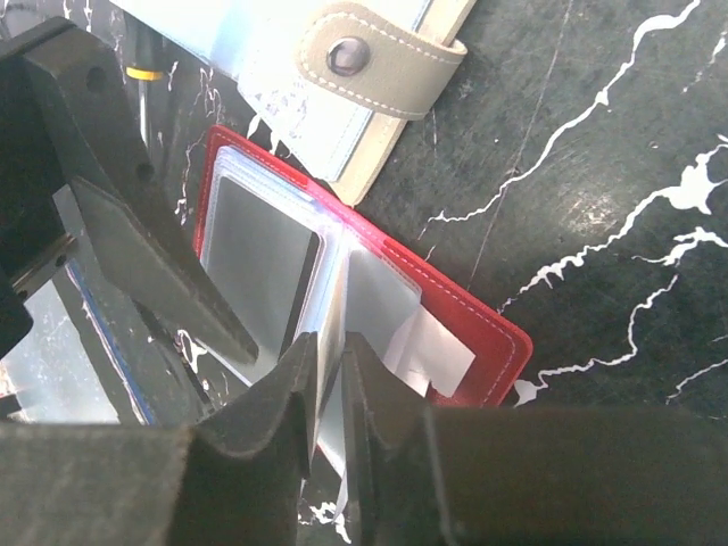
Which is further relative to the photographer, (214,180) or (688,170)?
(214,180)

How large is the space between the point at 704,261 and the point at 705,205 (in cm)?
1.2

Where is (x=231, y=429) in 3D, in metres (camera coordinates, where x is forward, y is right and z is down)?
(0.074, -0.020, 0.024)

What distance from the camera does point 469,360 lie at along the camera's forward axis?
0.159 m

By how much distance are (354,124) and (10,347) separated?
0.144m

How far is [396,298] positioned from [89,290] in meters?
0.314

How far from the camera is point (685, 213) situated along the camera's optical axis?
114mm

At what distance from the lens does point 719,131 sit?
10.7 cm

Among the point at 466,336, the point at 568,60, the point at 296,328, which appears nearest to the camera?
the point at 568,60

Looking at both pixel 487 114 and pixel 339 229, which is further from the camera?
pixel 339 229

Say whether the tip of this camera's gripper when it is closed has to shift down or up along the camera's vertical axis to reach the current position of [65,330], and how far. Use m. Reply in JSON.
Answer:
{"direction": "down", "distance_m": 0.035}

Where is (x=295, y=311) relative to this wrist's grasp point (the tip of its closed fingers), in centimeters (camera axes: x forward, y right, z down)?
(5.0, -1.1, -0.4)

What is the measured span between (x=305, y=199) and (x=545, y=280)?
91 mm

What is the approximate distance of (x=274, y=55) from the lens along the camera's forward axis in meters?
0.171

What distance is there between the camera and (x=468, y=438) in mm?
35

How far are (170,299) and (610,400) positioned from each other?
5.67 inches

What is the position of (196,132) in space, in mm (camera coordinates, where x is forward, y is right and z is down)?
(235, -82, -68)

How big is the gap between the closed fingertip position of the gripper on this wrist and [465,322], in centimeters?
4.9

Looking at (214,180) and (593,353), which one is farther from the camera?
(214,180)

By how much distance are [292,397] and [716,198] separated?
99 millimetres

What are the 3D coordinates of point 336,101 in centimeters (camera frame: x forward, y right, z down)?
(15.7, -0.9, -5.4)

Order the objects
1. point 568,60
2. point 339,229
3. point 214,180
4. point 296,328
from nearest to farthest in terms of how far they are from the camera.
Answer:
point 568,60, point 339,229, point 296,328, point 214,180

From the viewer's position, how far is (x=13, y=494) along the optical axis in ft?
0.096

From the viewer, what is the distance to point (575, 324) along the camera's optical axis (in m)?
0.135

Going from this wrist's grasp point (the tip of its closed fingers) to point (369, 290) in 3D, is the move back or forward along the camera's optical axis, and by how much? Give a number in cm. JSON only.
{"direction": "forward", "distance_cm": 2.7}

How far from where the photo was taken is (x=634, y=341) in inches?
5.00

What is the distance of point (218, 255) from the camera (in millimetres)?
227
